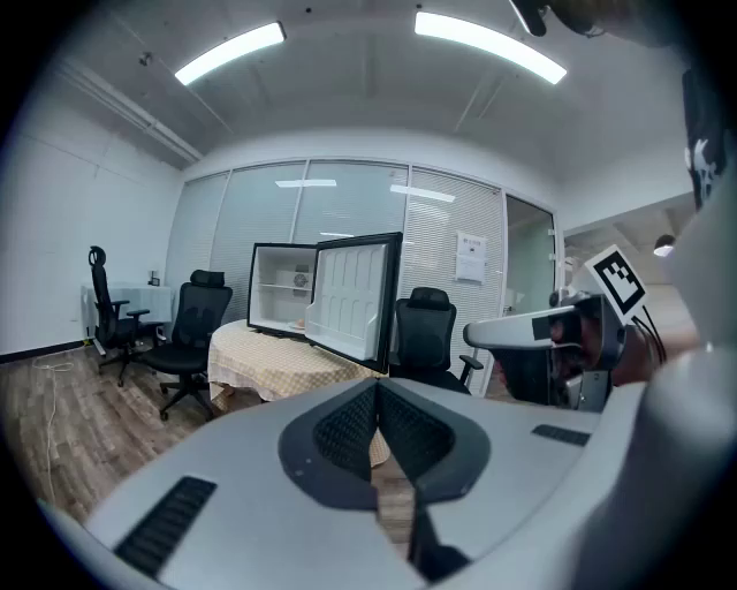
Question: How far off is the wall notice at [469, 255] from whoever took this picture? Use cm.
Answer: Around 159.8 cm.

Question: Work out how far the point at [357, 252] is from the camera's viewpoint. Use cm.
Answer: Around 63.2 cm.

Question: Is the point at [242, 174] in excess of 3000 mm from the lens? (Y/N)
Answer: N.

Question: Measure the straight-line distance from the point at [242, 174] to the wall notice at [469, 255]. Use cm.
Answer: Around 283.1 cm.

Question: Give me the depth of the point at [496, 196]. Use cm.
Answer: Around 159.9 cm.

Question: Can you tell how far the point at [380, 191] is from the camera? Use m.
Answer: Around 1.608 m.

